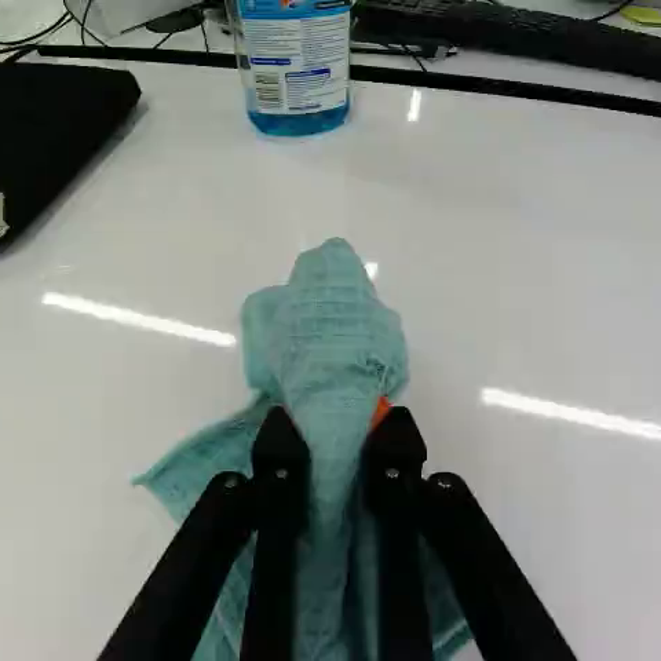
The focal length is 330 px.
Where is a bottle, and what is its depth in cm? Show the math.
Pixel: (294, 62)
Edges: (238, 68), (349, 68)
Size in pixels = 349 - 238 = 111 px
Physical size: about 10.4 cm
Depth = focal length * physical size / size in pixels = 330 * 10.4 / 111 = 30.9 cm
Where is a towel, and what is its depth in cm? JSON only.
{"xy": [325, 332], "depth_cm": 16.6}
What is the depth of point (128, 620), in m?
0.082
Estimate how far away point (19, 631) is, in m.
0.151
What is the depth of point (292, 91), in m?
0.315
